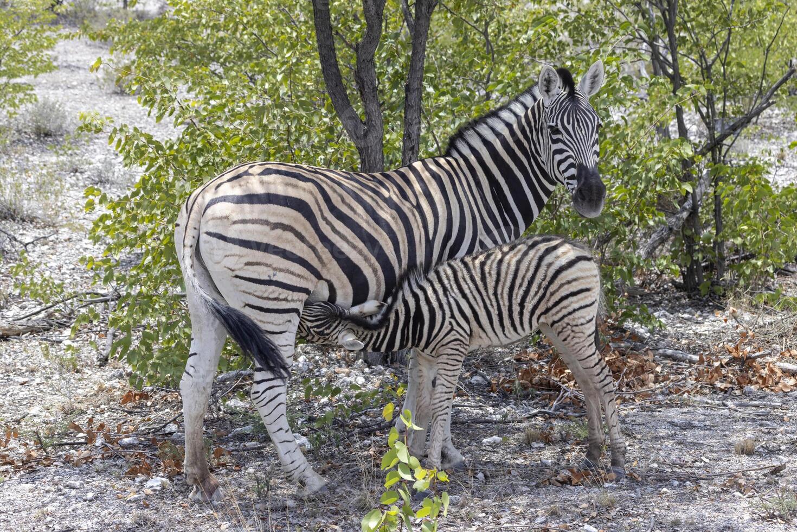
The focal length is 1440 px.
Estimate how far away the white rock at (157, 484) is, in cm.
1039.1
